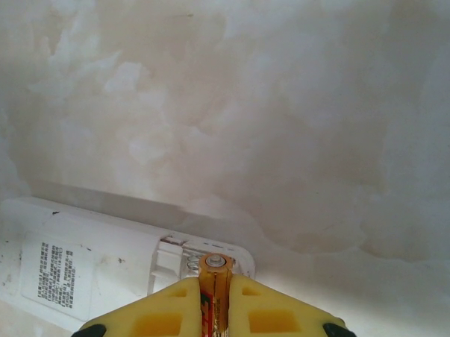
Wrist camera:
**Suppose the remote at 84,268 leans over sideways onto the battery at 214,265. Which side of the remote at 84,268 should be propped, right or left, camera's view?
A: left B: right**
B

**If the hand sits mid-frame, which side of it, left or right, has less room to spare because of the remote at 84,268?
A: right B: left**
B

